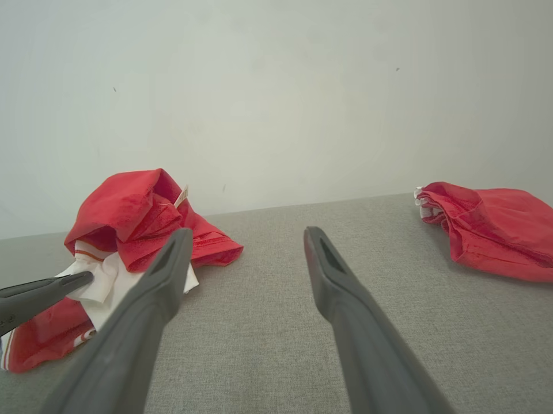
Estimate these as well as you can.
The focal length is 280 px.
- depth reading for the surface at (123, 145): 61.3 centimeters
- the surface at (263, 357) distance to camera: 22.4 centimeters
- depth reading for the surface at (140, 218): 25.1 centimeters
